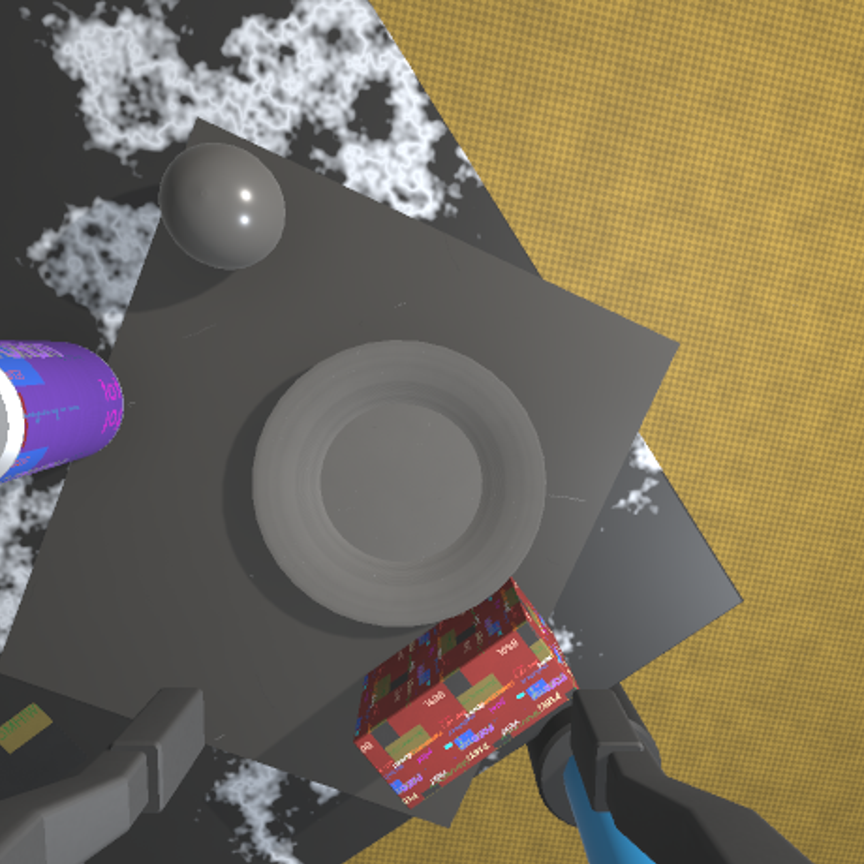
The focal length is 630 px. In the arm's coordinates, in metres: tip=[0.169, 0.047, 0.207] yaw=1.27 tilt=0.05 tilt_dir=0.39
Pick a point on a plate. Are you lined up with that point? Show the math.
Plate: at (399, 483)
Going straight down, the gripper lands at: (412, 463)
Error right in the image ~ -0.009 m
Error up in the image ~ -0.013 m
Image right, in the arm's axes = (cos(yaw), sin(yaw)) = (cos(1.27), sin(1.27)) = (0.296, 0.955)
Image up, in the arm's axes = (-sin(yaw), cos(yaw)) = (-0.955, 0.296)
Move = error right * image right + error up * image up = -0.009 * (0.296, 0.955) + (-0.013) * (-0.955, 0.296) = (0.010, -0.012) m
Target = tip + move = (0.169, 0.047) + (0.010, -0.012) = (0.179, 0.035) m
Distance to move = sqrt(0.010**2 + (-0.012)**2) = 0.016 m
Lined up (within 0.02 m)? 0.016 < 0.02, so yes
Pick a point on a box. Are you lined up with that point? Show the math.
Box: at (461, 694)
Going straight down, the gripper lands at: (412, 463)
Error right in the image ~ 0.029 m
Error up in the image ~ -0.122 m
Image right, in the arm's axes = (cos(yaw), sin(yaw)) = (cos(1.27), sin(1.27)) = (0.296, 0.955)
Image up, in the arm's axes = (-sin(yaw), cos(yaw)) = (-0.955, 0.296)
Move = error right * image right + error up * image up = 0.029 * (0.296, 0.955) + (-0.122) * (-0.955, 0.296) = (0.125, -0.008) m
Target = tip + move = (0.169, 0.047) + (0.125, -0.008) = (0.294, 0.039) m
Distance to move = sqrt(0.125**2 + (-0.008)**2) = 0.125 m
Lined up (within 0.02 m)? 0.125 >= 0.02, so no
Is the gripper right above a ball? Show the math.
Ball: at (222, 205)
Going straight down, the gripper lands at: (412, 463)
Error right in the image ~ -0.098 m
Error up in the image ~ 0.145 m
Image right, in the arm's axes = (cos(yaw), sin(yaw)) = (cos(1.27), sin(1.27)) = (0.296, 0.955)
Image up, in the arm's axes = (-sin(yaw), cos(yaw)) = (-0.955, 0.296)
Move = error right * image right + error up * image up = -0.098 * (0.296, 0.955) + 0.145 * (-0.955, 0.296) = (-0.167, -0.051) m
Target = tip + move = (0.169, 0.047) + (-0.167, -0.051) = (0.002, -0.004) m
Distance to move = sqrt((-0.167)**2 + (-0.051)**2) = 0.175 m
Lined up (within 0.02 m)? 0.175 >= 0.02, so no
